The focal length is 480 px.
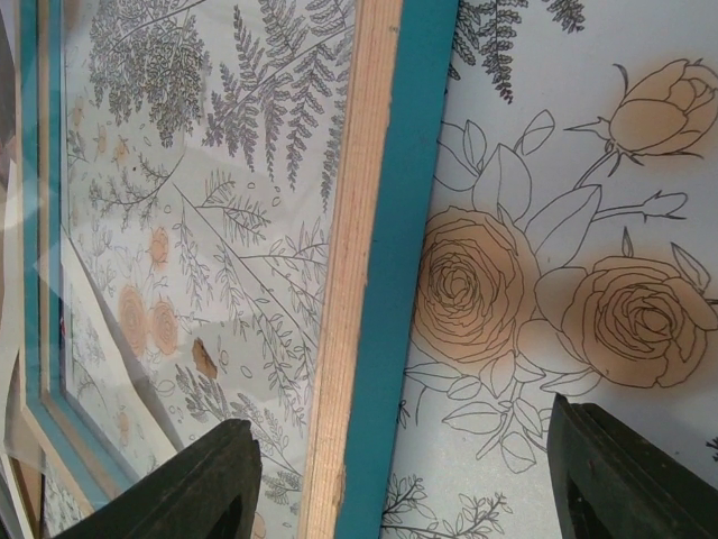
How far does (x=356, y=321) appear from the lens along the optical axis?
0.381 ft

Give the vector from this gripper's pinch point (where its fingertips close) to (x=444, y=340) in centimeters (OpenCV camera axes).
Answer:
(1.4, -1.6, 2.9)

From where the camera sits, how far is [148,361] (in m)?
0.26

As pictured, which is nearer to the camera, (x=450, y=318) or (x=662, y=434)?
(x=662, y=434)

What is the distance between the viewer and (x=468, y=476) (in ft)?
0.40

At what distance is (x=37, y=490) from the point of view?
43.9 cm

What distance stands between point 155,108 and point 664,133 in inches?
8.69

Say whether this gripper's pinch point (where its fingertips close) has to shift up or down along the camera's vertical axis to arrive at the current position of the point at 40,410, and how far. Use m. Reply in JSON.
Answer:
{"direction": "down", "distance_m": 0.066}

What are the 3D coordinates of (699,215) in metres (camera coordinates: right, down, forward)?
(0.061, -0.010, 0.082)

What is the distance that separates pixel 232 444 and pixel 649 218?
0.283 ft

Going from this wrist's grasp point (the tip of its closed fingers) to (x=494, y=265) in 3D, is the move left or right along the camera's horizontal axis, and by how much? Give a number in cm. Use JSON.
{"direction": "right", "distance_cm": 2.3}

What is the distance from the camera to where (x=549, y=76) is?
100 mm

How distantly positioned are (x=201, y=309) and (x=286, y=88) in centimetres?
10.4

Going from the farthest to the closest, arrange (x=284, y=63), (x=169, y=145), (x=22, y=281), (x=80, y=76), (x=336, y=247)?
(x=22, y=281) → (x=80, y=76) → (x=169, y=145) → (x=284, y=63) → (x=336, y=247)

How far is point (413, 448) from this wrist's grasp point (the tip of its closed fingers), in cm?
4.2

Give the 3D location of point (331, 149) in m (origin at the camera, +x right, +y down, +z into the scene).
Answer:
(-0.008, -0.037, 0.150)

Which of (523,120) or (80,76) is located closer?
(523,120)

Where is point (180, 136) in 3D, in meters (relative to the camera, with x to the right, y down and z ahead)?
(-0.079, -0.059, 0.219)

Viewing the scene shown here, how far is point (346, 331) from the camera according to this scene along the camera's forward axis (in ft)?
0.39

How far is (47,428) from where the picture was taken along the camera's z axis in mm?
339

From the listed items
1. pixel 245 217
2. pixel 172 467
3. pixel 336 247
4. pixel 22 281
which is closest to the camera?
pixel 172 467

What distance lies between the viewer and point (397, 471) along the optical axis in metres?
0.14

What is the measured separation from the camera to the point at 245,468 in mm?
89

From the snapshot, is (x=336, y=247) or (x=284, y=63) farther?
(x=284, y=63)

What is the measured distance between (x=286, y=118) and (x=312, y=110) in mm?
13

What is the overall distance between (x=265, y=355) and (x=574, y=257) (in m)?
0.12
